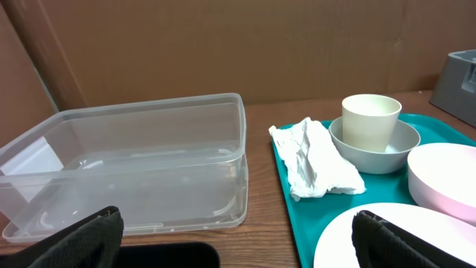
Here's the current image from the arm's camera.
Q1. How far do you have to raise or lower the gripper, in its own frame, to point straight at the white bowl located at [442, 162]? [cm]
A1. Go 9.4 centimetres down.

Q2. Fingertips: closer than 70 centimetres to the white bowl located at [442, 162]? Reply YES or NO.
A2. YES

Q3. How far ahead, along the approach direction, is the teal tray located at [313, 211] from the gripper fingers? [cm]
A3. 15.5 centimetres forward.

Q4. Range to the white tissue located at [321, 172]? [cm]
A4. Roughly 29.3 centimetres.

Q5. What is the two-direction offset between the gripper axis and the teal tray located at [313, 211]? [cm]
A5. Move 9.2 centimetres right and 14.4 centimetres down.

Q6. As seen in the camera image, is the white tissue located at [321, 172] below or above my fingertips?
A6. In the camera image, the white tissue located at [321, 172] is above the fingertips.

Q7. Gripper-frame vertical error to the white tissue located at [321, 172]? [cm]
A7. The gripper should go 9.8 centimetres down.

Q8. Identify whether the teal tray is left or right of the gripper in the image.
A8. Pretty sure it's right.

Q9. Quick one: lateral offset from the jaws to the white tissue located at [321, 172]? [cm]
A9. 10.1 centimetres right, approximately.

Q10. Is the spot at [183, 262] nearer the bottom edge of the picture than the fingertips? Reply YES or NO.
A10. YES.

